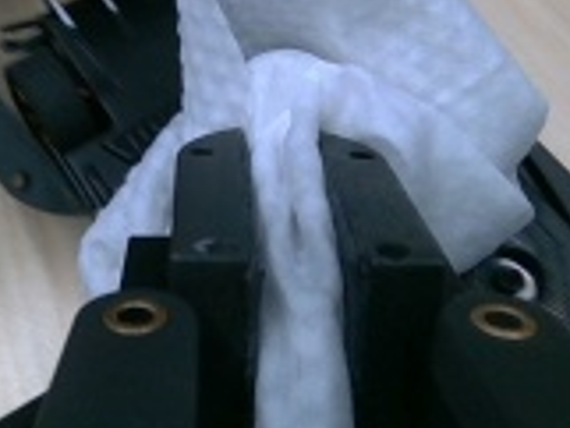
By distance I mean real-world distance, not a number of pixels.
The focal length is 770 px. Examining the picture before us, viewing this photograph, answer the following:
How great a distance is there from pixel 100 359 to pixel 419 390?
2.9 centimetres

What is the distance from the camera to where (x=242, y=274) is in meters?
0.072

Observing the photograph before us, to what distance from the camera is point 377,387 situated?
7.6 cm

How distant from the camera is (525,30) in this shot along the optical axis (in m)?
0.180

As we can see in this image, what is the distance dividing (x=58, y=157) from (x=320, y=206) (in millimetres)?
61

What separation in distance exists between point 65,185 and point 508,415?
92 mm

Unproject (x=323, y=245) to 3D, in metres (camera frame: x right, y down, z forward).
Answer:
(0.004, 0.003, 0.085)

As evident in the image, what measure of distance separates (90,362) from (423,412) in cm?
3.0

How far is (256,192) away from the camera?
3.52 inches

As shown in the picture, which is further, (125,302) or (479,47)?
(479,47)

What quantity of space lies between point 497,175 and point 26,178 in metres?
0.074

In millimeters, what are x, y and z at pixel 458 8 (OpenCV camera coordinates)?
(23, -27, 103)

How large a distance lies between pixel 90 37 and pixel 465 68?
63 millimetres

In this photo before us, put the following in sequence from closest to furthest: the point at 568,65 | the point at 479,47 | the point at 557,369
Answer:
the point at 557,369 → the point at 479,47 → the point at 568,65

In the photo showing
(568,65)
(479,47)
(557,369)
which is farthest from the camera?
(568,65)

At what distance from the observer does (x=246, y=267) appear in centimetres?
7.2

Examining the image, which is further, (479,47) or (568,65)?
(568,65)

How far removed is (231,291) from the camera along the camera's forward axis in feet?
0.238

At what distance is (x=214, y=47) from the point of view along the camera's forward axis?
0.323ft

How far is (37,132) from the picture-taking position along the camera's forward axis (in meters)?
0.134

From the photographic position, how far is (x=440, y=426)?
66 mm

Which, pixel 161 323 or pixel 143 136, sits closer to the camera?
pixel 161 323

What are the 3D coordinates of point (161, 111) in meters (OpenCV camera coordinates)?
(-0.020, -0.017, 0.123)
